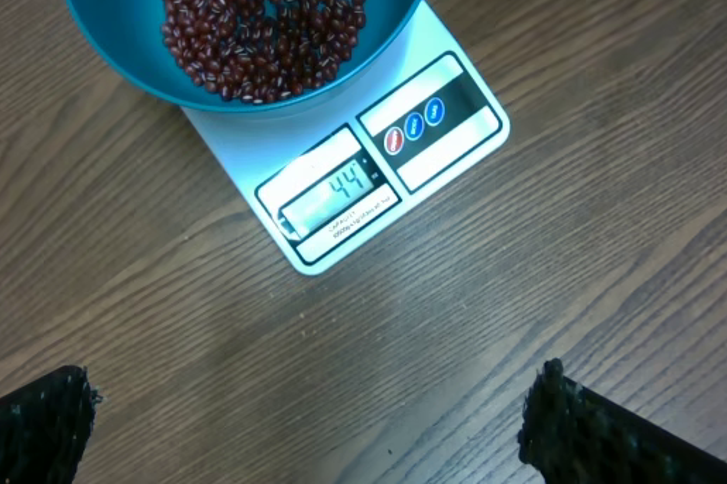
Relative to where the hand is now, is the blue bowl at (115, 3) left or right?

left

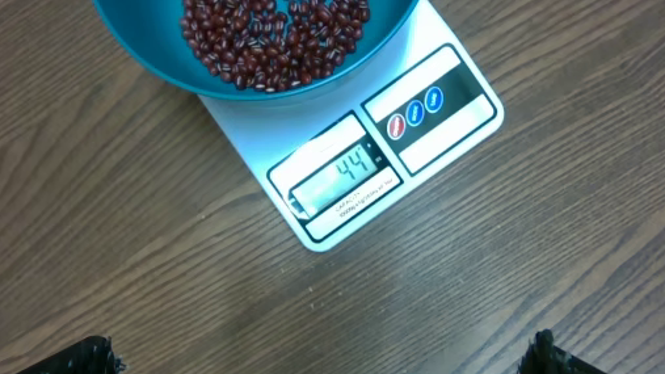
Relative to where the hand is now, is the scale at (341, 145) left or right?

right

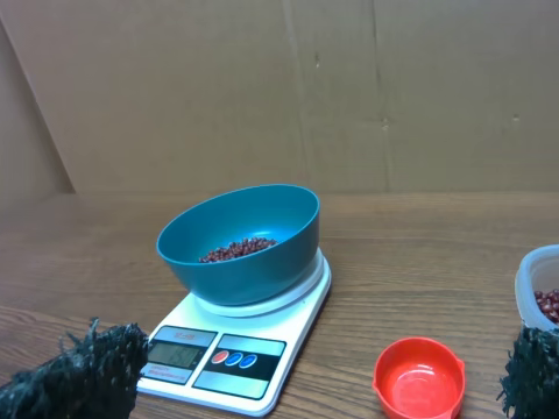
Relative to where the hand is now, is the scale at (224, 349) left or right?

left

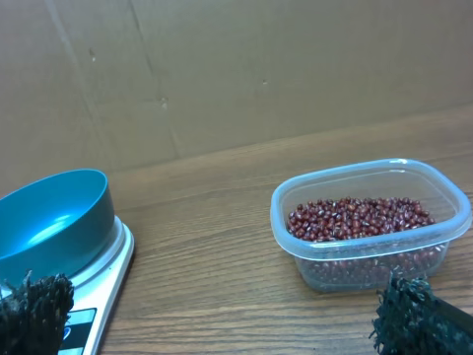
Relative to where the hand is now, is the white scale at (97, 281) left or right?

left

